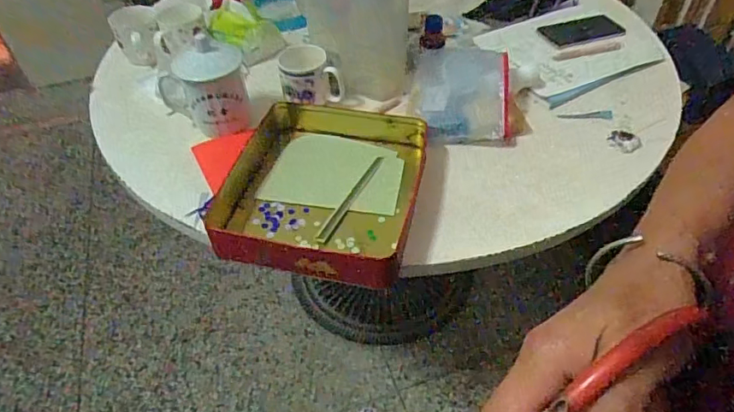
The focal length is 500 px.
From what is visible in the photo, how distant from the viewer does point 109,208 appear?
66.16 inches

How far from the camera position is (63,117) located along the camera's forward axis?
2.361 meters

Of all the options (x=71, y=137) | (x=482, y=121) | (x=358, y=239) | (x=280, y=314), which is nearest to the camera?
(x=358, y=239)

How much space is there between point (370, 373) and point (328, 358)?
11.8cm

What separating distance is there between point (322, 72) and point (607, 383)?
26.08 inches

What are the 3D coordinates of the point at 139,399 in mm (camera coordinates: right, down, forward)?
(-557, 474, 1223)

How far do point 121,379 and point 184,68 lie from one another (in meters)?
0.912

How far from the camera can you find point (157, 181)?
2.325 ft

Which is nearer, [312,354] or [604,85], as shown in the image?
[604,85]

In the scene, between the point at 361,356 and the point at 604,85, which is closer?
the point at 604,85

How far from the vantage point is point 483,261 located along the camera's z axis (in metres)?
0.643

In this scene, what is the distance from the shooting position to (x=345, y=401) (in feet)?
3.990

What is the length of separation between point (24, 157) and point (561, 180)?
1849 millimetres

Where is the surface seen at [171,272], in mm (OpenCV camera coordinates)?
(-589, 200, 1507)

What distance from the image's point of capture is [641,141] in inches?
28.84

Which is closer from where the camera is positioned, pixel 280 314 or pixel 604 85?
pixel 604 85

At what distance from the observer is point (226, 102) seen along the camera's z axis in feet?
2.451

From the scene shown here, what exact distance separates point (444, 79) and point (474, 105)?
0.224 feet

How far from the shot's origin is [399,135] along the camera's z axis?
2.440 feet

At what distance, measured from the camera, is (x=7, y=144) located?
5.922ft

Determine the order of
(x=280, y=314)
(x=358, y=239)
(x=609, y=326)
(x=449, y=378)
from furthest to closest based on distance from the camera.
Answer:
(x=280, y=314) > (x=449, y=378) > (x=358, y=239) > (x=609, y=326)

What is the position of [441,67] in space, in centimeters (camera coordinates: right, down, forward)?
(12.5, -23.3, 83.9)

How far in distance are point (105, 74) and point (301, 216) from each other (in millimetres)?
508
